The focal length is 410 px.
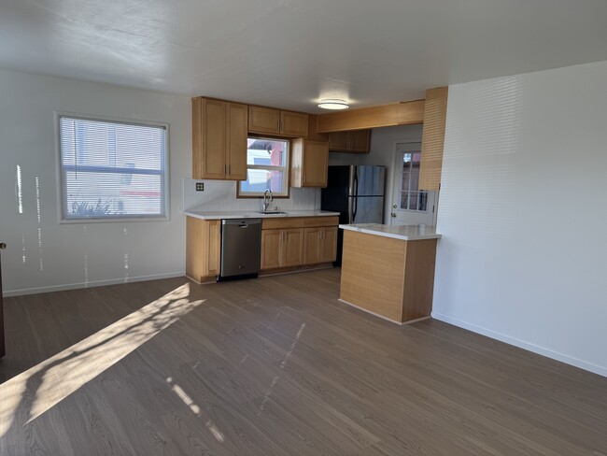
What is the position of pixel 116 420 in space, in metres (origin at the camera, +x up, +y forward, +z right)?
(-1.08, 2.31, -1.05)

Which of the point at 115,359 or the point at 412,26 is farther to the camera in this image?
the point at 115,359

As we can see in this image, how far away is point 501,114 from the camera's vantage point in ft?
12.0

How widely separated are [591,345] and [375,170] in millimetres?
4010

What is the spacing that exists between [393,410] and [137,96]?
445cm

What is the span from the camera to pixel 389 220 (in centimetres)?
677

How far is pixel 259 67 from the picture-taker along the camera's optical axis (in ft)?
12.0

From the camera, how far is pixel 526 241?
11.5ft

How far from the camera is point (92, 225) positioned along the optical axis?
4.80m

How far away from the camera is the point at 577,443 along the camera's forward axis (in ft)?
7.44

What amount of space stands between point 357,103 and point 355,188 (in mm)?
1606

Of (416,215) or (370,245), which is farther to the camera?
(416,215)

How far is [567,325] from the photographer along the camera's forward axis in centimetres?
329

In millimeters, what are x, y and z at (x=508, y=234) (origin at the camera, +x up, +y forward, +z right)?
(-54, 3637, 1821)

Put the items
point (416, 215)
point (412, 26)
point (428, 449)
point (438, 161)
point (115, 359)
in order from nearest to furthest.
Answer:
point (428, 449) → point (412, 26) → point (115, 359) → point (438, 161) → point (416, 215)

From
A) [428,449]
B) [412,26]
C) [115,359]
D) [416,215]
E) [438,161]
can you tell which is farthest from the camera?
[416,215]

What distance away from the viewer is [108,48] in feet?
10.6

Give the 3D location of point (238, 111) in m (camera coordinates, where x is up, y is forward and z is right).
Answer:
(1.57, 5.52, -0.88)

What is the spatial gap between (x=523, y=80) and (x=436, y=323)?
2374 millimetres

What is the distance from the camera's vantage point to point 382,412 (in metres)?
2.49

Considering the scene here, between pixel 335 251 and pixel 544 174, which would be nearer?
pixel 544 174

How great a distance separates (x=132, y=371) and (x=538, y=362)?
3.13m

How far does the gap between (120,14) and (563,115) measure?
3.30 meters
